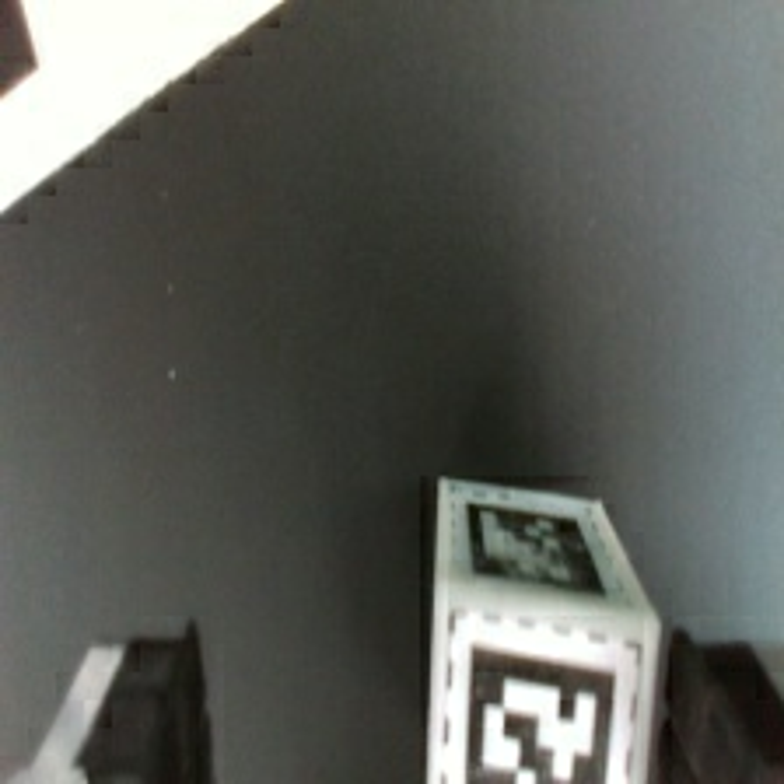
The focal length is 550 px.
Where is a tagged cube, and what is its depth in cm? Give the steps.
Position in the image: (544, 649)
Edges: (432, 631), (656, 639)
Apparent span = √((656 - 432)² + (639 - 631)²) = 224 px
Actual span ≈ 3.0 cm
Depth = focal length × actual span / apparent span = 550 × 3.0 / 224 = 7.4 cm
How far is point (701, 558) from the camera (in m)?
0.104
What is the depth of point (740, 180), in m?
0.097
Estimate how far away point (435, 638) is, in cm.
7.9
